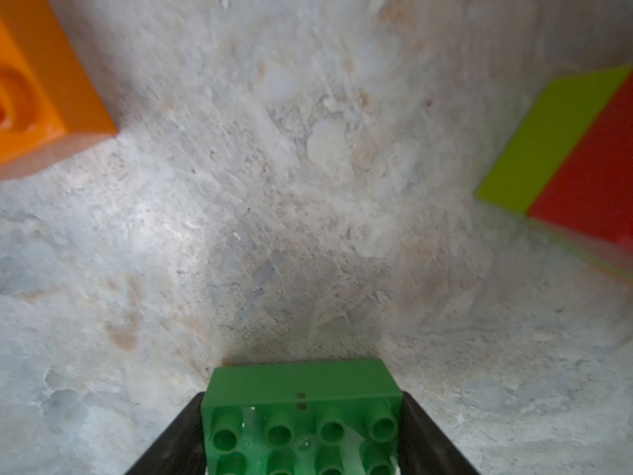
Question: I need to know which is nearer the camera, the surface at (x=356, y=97) or the surface at (x=508, y=385).
[A] the surface at (x=356, y=97)
[B] the surface at (x=508, y=385)
Answer: A

Question: Going by depth from the camera, is the surface at (x=7, y=170) the nearer one relative to the surface at (x=513, y=408)?
[A] No
[B] Yes
Answer: B

Question: Find the distance between the surface at (x=366, y=101) and the camera.
[A] 0.08 metres
[B] 0.14 metres
Answer: A

Question: So how far away from us is the surface at (x=113, y=53) in this picture?
[A] 0.07 metres
[B] 0.09 metres
[C] 0.14 metres
[D] 0.20 metres
Answer: A

Question: So how far is the surface at (x=508, y=385) from the surface at (x=213, y=201)?
[A] 0.14 metres
[B] 0.28 metres
Answer: A

Question: How far from the camera would you say the surface at (x=213, y=201) is?
[A] 0.16 metres
[B] 0.34 metres
[C] 0.08 metres
Answer: C

